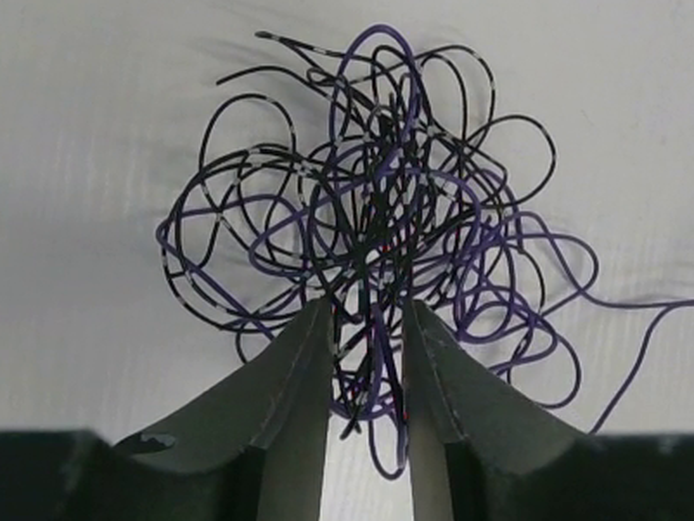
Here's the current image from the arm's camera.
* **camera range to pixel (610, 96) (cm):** 27.0
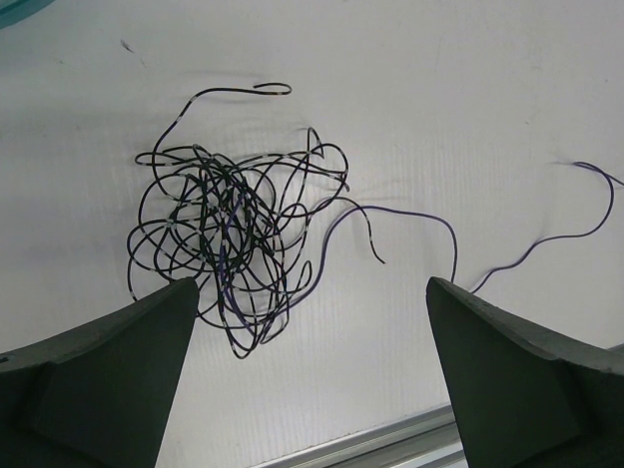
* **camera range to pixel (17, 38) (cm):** 19.5
